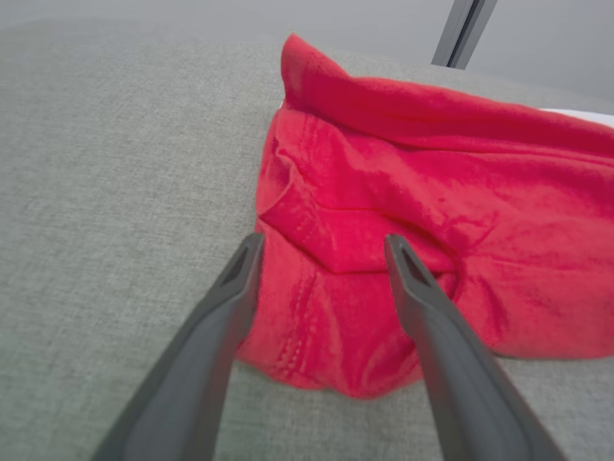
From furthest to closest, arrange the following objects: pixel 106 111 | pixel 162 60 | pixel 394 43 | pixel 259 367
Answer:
pixel 394 43 > pixel 162 60 > pixel 106 111 > pixel 259 367

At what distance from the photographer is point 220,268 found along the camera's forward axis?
127mm

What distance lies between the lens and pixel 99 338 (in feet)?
0.363

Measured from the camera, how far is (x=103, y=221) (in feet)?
0.454

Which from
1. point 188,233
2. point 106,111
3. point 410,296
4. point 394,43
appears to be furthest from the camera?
point 394,43

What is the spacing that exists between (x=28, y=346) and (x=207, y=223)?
0.234 ft

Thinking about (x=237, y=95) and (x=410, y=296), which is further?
(x=237, y=95)

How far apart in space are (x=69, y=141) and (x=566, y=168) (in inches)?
9.87

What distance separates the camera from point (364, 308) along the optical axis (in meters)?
0.115

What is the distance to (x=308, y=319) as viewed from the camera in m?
0.111

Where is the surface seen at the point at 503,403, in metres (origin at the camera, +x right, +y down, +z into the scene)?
(0.035, 0.031, 0.053)

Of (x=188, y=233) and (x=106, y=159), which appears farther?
(x=106, y=159)

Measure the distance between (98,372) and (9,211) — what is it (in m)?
0.089

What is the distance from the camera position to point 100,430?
9.6cm

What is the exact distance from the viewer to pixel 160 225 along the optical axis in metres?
0.138

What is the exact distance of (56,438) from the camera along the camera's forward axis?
0.310 ft

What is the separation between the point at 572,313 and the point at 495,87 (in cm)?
21.2

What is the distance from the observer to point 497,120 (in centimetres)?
14.2

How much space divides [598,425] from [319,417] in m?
0.096

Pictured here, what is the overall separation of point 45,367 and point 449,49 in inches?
24.57

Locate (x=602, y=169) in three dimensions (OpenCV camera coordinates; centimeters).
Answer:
(14.1, -2.9, 13.2)

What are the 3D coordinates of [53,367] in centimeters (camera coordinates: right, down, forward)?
(-8.1, 4.4, 10.5)

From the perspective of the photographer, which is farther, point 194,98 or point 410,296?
point 194,98
